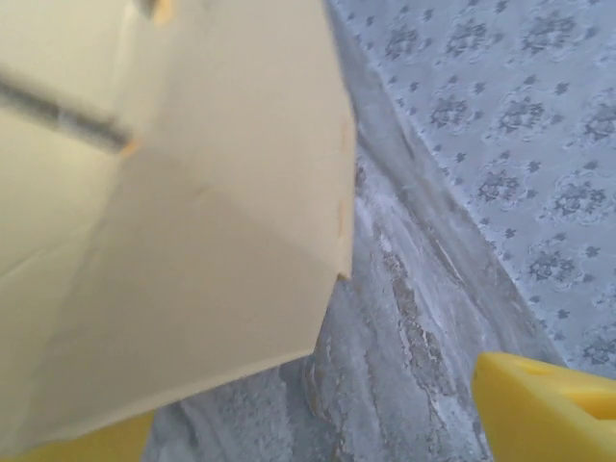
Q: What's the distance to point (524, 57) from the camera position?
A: Approximately 422 millimetres.
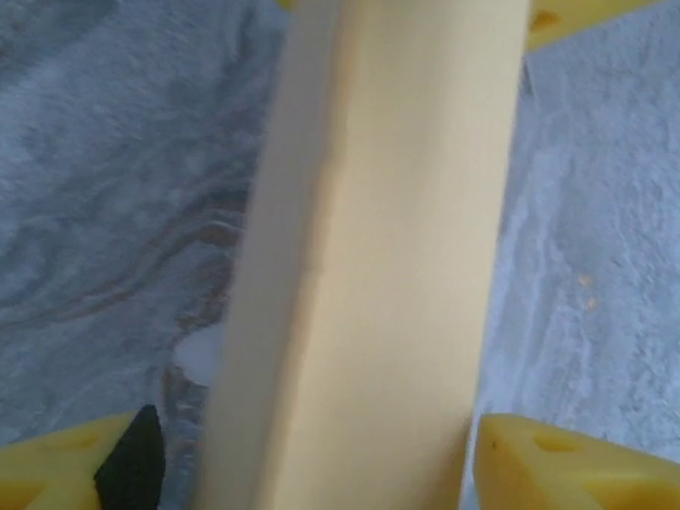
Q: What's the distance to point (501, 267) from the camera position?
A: Approximately 194 millimetres.
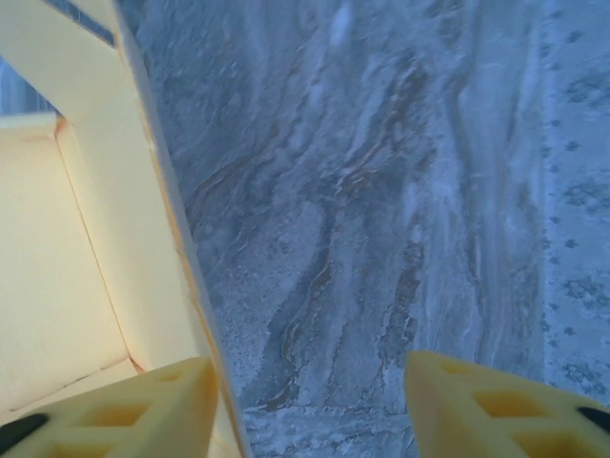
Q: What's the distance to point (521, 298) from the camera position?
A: Approximately 437 millimetres.
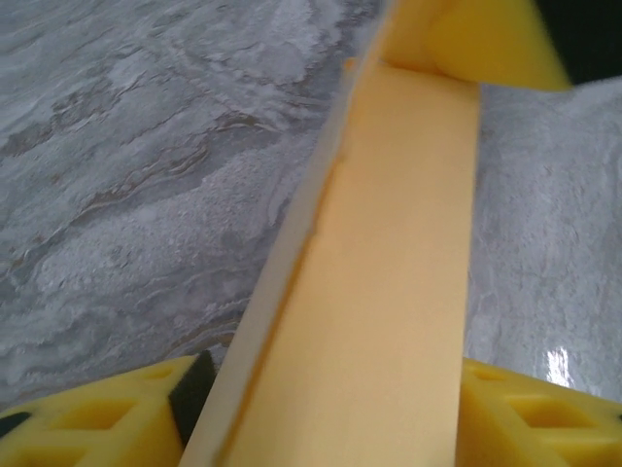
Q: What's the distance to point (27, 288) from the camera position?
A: Approximately 195 millimetres.
